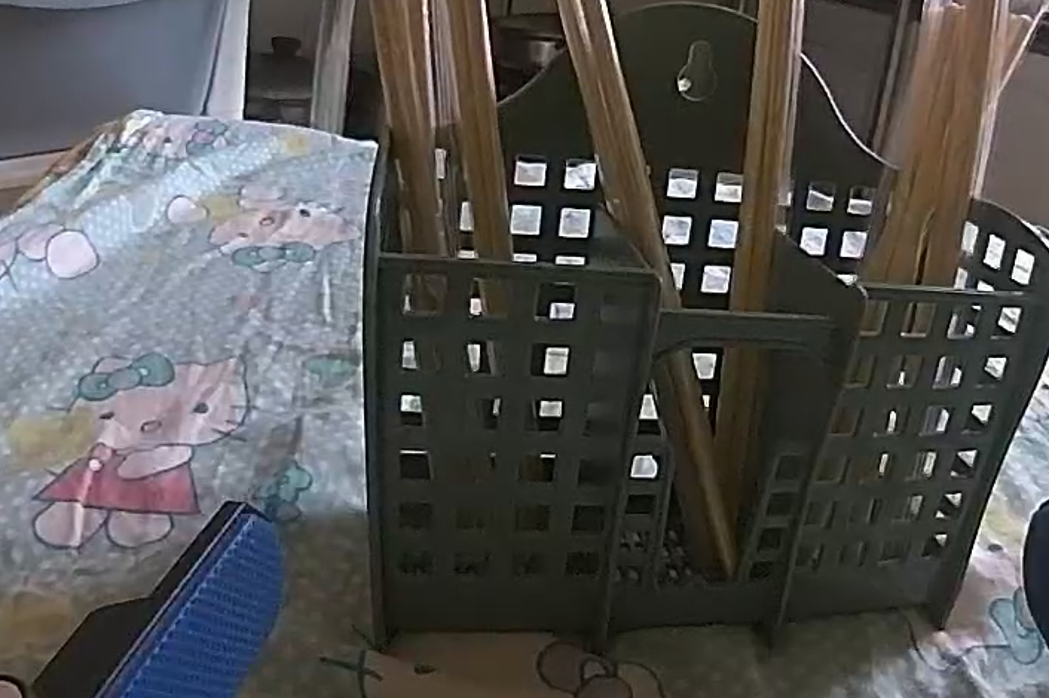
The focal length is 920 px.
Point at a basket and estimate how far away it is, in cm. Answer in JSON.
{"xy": [520, 477], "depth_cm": 21.1}
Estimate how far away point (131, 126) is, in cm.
55.0
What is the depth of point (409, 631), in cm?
22.0
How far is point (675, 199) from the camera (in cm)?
26.9
